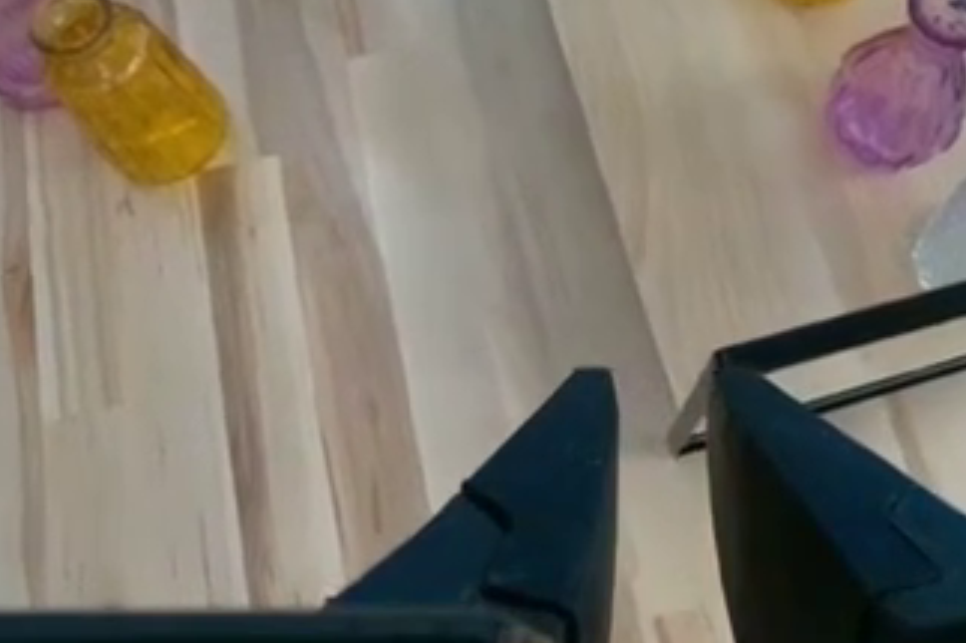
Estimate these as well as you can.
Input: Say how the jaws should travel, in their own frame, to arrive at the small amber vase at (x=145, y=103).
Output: 213 mm left, 44 mm down, 352 mm forward
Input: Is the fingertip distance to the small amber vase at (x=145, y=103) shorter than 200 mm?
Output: No
